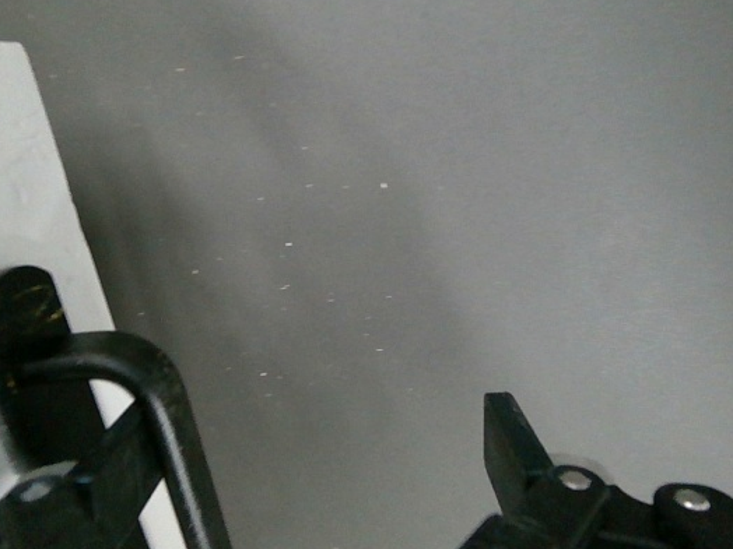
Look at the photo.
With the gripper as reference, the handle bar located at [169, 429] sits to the left.
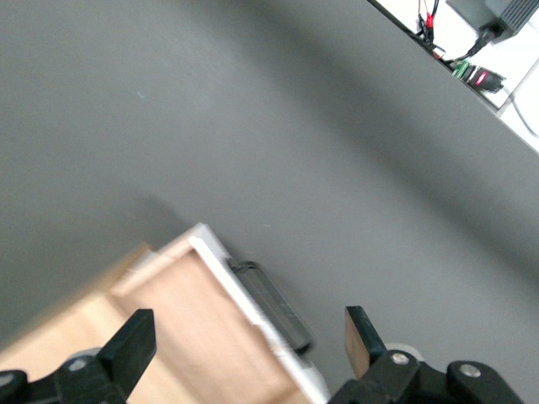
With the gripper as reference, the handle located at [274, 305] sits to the right.
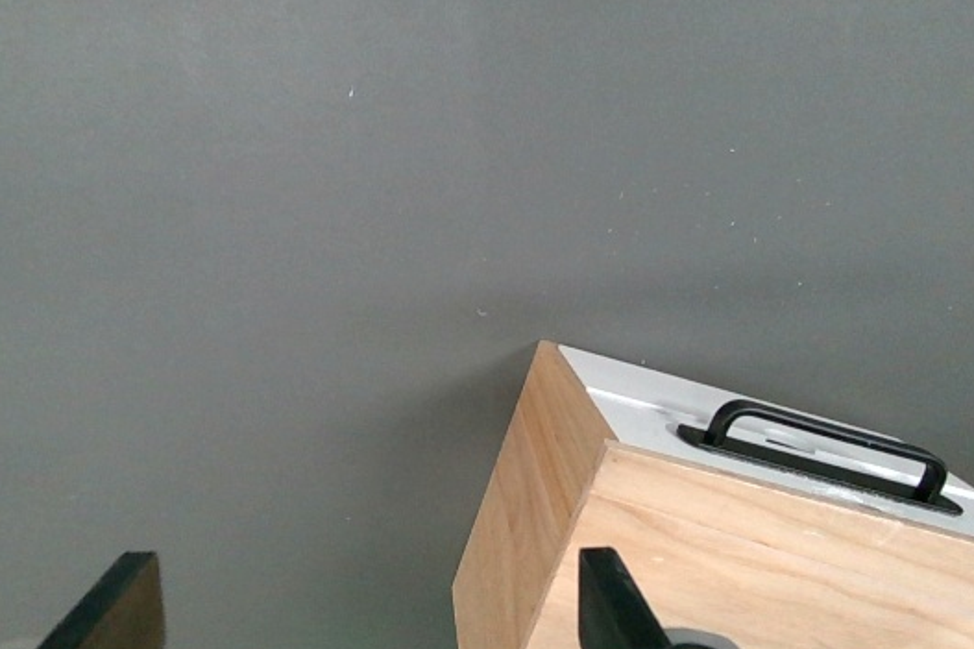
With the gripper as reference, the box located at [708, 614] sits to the right.
